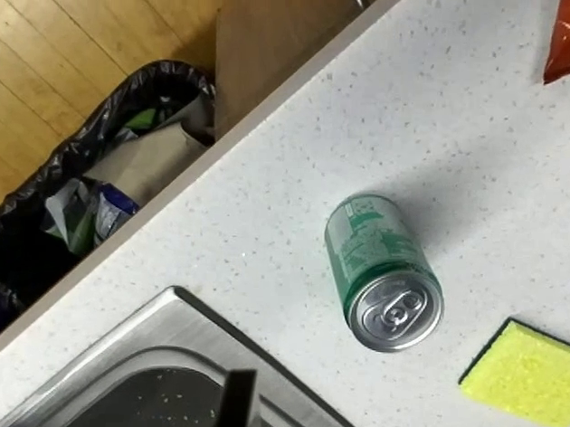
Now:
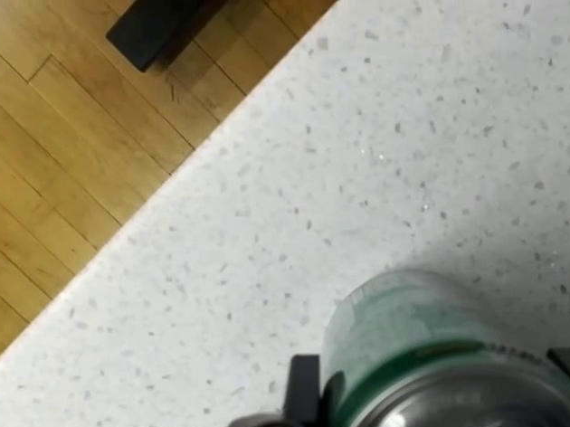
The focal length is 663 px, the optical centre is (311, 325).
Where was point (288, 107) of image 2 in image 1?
[308, 107]
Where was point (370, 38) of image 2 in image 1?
[353, 75]
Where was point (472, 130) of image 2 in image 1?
[399, 123]
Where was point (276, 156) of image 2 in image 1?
[300, 130]
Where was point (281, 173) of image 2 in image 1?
[302, 139]
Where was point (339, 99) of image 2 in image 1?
[334, 104]
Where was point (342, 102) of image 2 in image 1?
[336, 106]
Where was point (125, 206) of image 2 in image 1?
out of view
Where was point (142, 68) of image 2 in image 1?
out of view
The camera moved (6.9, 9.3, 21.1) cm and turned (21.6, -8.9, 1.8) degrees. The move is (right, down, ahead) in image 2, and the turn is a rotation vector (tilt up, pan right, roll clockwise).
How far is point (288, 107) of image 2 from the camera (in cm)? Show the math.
In image 1: (308, 107)
Lens distortion: small
Corrected for the turn = (308, 107) rotated by (-21.6, 8.9, -1.8) degrees = (408, 363)
Shift in y = 363 - 107 = 256 px
Pixels from centre = 363 - 325 = 38 px
Depth = (focal length · move down - pixels from centre · move ahead) / shift = (663 · 9.3 - 38 · 21.1) / 256 = (6165.9 - 801.8) / 256 = 5364.1 / 256 = 21.0 cm
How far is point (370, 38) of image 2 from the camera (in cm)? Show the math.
In image 1: (353, 75)
Lens distortion: small
Corrected for the turn = (353, 75) rotated by (-21.6, 8.9, -1.8) degrees = (449, 331)
Shift in y = 331 - 38 = 293 px
Pixels from centre = 331 - 325 = 6 px
Depth = (focal length · move down - pixels from centre · move ahead) / shift = (663 · 9.3 - 6 · 21.1) / 293 = (6165.9 - 126.6) / 293 = 6039.3 / 293 = 20.6 cm
